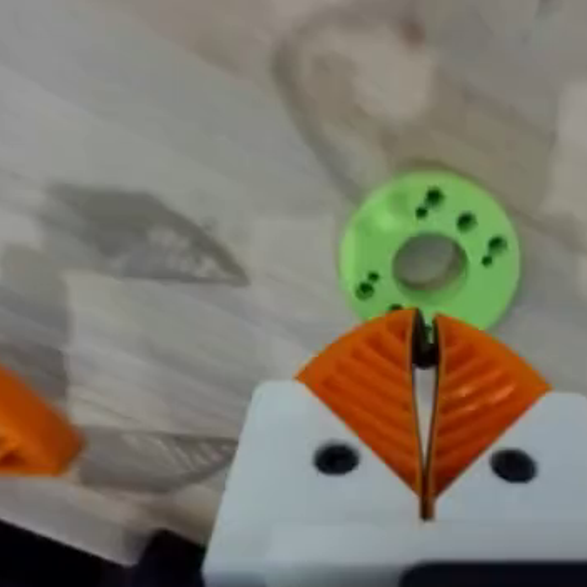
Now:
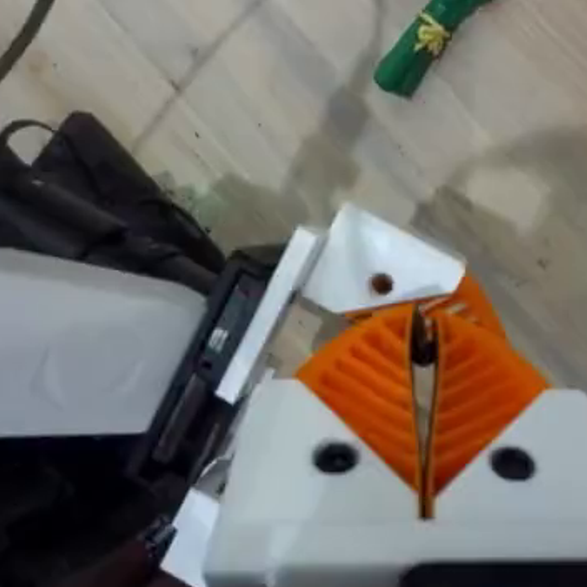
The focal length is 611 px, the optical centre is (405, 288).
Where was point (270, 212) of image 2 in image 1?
out of view
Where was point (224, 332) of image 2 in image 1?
out of view
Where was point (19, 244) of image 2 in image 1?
out of view
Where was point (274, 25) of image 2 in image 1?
out of view
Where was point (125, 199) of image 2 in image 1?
out of view
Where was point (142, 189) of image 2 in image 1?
out of view
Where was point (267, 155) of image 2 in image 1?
out of view
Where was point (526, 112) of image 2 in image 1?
[88, 51]
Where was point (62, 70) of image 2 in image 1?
out of view
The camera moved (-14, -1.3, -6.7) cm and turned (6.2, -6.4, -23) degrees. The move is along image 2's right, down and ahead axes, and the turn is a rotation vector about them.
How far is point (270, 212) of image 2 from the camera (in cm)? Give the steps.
Match in image 1: out of view, so can't triangulate
Depth by eye ~ 42.4 cm
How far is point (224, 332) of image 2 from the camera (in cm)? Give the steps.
Match in image 1: out of view, so can't triangulate
Depth by eye ~ 22.6 cm
